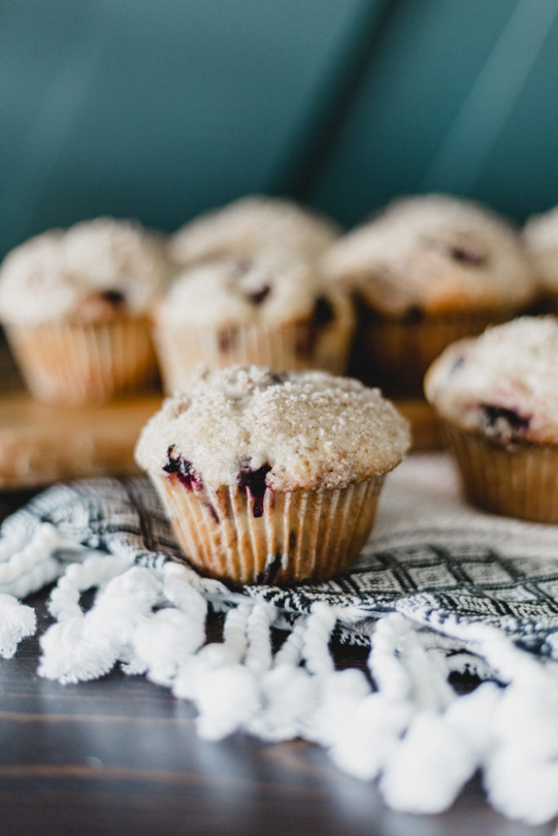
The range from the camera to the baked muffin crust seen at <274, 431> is 12.1 in.
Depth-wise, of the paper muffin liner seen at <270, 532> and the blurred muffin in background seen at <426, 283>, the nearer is the paper muffin liner.
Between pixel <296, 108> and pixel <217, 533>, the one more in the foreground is pixel <217, 533>.
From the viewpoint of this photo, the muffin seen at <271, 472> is 11.9 in away.
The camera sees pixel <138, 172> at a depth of 21.8 in.
